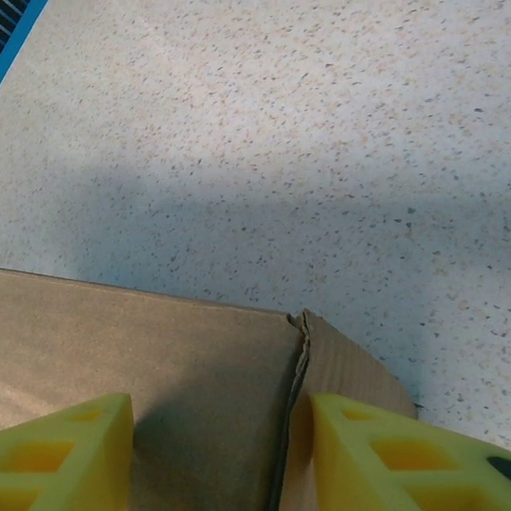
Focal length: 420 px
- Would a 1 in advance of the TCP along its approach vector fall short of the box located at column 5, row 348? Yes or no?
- Yes
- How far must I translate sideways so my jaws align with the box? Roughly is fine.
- Left: 3 in
